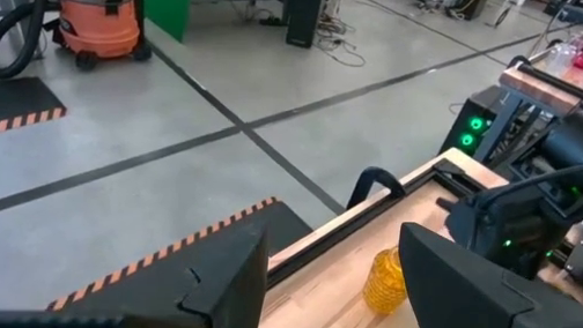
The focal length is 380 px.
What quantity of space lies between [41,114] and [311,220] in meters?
1.625

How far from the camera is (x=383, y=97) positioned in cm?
320.1

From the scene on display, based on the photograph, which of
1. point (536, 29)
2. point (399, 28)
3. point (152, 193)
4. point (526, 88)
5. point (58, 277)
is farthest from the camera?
point (536, 29)

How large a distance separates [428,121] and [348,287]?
268.9cm

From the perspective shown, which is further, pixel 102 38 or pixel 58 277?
pixel 102 38

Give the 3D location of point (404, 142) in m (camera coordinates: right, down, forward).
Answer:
(0.820, -0.154, 2.694)

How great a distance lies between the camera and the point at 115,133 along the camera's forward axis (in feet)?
7.030

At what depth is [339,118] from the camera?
9.146ft

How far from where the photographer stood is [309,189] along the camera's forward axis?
82.00 inches

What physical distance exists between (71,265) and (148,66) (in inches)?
69.38

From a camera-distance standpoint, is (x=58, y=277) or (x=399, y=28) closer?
(x=58, y=277)

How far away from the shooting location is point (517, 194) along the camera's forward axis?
357 mm

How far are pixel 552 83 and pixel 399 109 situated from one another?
151.2cm

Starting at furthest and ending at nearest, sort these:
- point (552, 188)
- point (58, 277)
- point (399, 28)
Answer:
point (399, 28)
point (58, 277)
point (552, 188)

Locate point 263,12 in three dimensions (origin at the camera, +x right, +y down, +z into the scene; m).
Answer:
(-0.307, -1.669, 4.164)

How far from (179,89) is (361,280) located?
2.340m

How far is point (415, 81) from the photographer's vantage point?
3.613 metres

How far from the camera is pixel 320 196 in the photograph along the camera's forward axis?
2.049 metres

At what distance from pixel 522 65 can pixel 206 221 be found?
1636 millimetres

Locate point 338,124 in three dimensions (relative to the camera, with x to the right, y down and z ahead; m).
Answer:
(0.340, -0.286, 2.707)

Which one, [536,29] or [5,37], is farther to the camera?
[536,29]

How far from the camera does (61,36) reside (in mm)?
2638

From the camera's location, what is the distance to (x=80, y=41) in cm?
256.8
